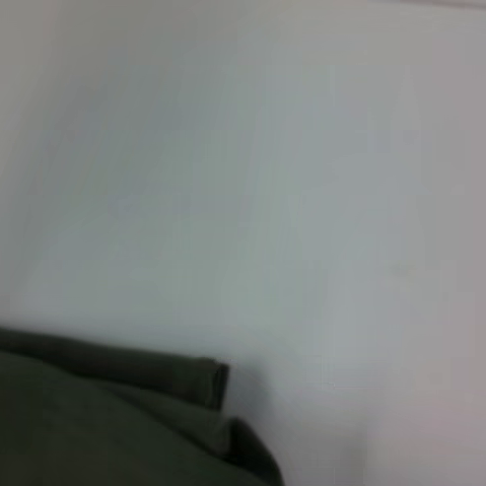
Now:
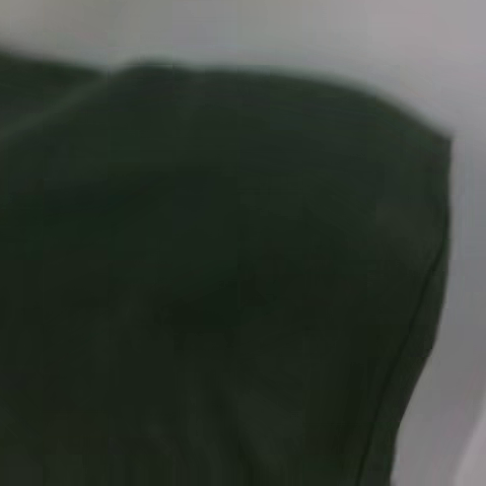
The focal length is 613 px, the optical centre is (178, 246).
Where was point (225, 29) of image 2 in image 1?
[123, 263]
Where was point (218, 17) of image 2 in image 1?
[115, 251]
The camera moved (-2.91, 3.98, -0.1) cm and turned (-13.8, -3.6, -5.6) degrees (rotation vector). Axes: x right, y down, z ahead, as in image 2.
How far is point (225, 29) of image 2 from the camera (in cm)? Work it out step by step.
Match in image 1: (123, 263)
Lens distortion: small
Without the rotation = (123, 263) rotated by (13.8, 3.6, 5.6) degrees = (167, 110)
Shift in y = 110 - 29 = 81 px
Pixels from centre = 110 - 246 = -136 px
Depth = (focal length * move down - pixels from centre * move ahead) / shift = (613 * 3.98 - (-136) * (-0.1)) / 81 = (2439.74 - 13.6) / 81 = 2426.14 / 81 = 30.0 cm
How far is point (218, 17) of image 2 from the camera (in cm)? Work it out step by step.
Match in image 1: (115, 251)
Lens distortion: small
Without the rotation = (115, 251) rotated by (13.8, 3.6, 5.6) degrees = (160, 97)
Shift in y = 97 - 17 = 80 px
Pixels from centre = 97 - 246 = -149 px
Depth = (focal length * move down - pixels from centre * move ahead) / shift = (613 * 3.98 - (-149) * (-0.1)) / 80 = (2439.74 - 14.9) / 80 = 2424.84 / 80 = 30.3 cm
